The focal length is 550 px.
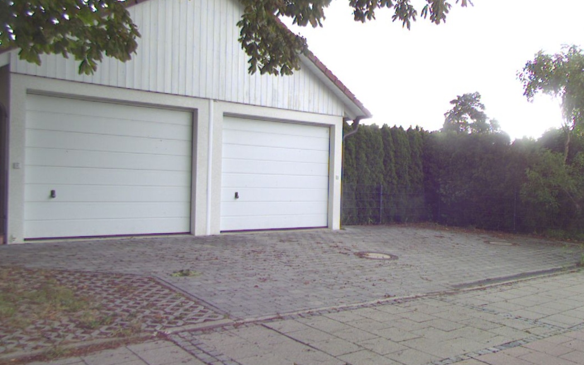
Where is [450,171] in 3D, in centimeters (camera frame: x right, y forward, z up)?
(467, 1600, 31)

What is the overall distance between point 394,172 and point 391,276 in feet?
27.0

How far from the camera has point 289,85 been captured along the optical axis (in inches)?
457

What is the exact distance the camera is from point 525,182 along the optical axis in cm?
1293

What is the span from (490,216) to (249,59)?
10.2 m

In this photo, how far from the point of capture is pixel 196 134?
1047cm

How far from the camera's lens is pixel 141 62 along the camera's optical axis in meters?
9.76

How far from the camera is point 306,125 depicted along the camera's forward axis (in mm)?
12138

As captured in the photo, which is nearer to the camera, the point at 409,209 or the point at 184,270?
the point at 184,270

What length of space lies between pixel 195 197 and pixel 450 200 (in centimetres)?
826

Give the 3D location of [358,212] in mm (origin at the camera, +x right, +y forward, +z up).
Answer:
(1810, 14728, -763)

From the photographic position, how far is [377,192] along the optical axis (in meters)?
15.2

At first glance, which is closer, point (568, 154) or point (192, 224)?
point (192, 224)

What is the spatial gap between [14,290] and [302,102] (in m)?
7.18

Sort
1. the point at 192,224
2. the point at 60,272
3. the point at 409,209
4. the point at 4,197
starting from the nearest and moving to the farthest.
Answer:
the point at 60,272 < the point at 4,197 < the point at 192,224 < the point at 409,209

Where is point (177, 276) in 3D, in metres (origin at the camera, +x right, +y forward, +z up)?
(-1.39, 6.84, -1.11)

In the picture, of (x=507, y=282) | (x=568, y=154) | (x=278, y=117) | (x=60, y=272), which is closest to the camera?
(x=60, y=272)

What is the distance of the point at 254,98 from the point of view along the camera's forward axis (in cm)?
1110

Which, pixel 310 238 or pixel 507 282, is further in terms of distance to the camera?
pixel 310 238

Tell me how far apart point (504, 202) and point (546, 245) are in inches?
128

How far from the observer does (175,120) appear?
408 inches

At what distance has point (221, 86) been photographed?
10.6 meters

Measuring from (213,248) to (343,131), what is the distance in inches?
253
